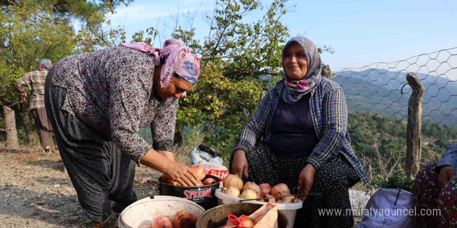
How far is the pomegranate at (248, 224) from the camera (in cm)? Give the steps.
Opposite edges: (240, 224), (254, 224)
True size ≈ 7.8 cm
Size in pixels = 254 − 240 = 14 px
Focal length ≈ 330 px
Distance from the camera = focal length × true size / size in pixels = 330 × 7.8 / 14 = 183.9 cm
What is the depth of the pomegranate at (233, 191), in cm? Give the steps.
Opposite edges: (223, 188), (240, 193)
True size ≈ 12.3 cm
Size in pixels = √((240 − 223)² + (193 − 188)²) = 18 px
Distance from the camera = focal length × true size / size in pixels = 330 × 12.3 / 18 = 225.5 cm
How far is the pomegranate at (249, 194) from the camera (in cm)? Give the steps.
Opposite edges: (240, 195), (257, 195)
True size ≈ 12.3 cm
Size in pixels = 257 − 240 = 17 px
Distance from the camera = focal length × true size / size in pixels = 330 × 12.3 / 17 = 238.8 cm
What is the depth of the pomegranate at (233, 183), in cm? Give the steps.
Opposite edges: (222, 182), (243, 182)
True size ≈ 15.8 cm
Size in pixels = 243 − 222 = 21 px
Distance from the camera = focal length × true size / size in pixels = 330 × 15.8 / 21 = 248.3 cm
